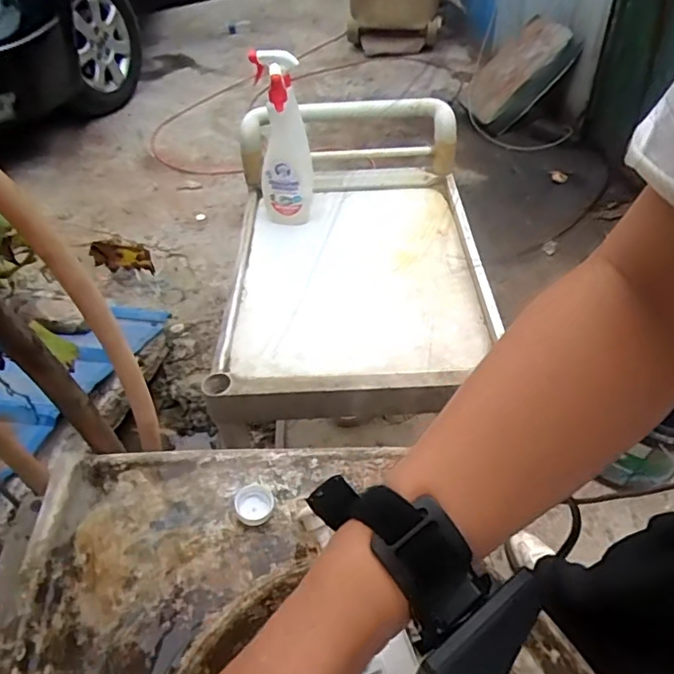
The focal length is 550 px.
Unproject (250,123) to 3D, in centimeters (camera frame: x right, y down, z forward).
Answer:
(-16.5, -40.8, 104.7)

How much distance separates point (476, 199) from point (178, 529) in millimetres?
1884

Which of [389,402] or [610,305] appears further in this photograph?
[389,402]

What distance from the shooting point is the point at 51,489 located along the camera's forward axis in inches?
17.78

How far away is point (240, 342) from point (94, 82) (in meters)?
2.056

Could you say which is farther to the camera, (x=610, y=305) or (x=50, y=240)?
(x=50, y=240)

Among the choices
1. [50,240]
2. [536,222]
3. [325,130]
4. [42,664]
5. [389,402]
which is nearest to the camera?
[42,664]

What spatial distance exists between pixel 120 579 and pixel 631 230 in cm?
41.2

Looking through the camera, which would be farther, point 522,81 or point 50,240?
point 522,81

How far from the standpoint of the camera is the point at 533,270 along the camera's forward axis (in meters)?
1.844

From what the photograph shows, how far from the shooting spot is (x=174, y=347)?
64.05 inches

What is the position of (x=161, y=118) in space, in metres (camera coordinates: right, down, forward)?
(-0.777, -0.968, 2.419)

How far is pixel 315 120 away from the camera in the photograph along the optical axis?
1057mm

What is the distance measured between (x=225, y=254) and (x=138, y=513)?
1.541 m

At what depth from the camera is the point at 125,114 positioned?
7.660 ft

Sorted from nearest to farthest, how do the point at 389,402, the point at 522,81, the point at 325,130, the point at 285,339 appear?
1. the point at 389,402
2. the point at 285,339
3. the point at 325,130
4. the point at 522,81

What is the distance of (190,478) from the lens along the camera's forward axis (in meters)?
0.476

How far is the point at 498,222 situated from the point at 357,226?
104.5 cm

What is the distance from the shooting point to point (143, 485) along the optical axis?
0.467 metres

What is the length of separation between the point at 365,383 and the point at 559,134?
1977 millimetres

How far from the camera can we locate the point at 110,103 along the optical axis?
249.2 centimetres

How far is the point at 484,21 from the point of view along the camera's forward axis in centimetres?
231.5

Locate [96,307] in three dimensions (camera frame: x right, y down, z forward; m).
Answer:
(-0.209, -0.025, 0.475)
